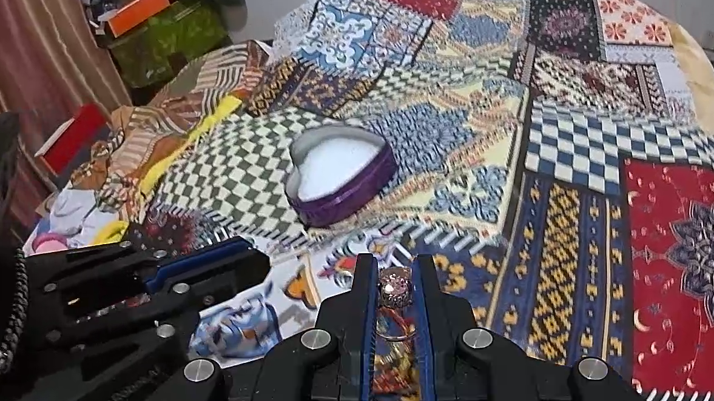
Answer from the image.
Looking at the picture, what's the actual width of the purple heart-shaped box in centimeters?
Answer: 10.0 centimeters
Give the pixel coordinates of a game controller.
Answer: not in this picture
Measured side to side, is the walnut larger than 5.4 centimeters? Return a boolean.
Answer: not in view
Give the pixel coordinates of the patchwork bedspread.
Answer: (703,247)
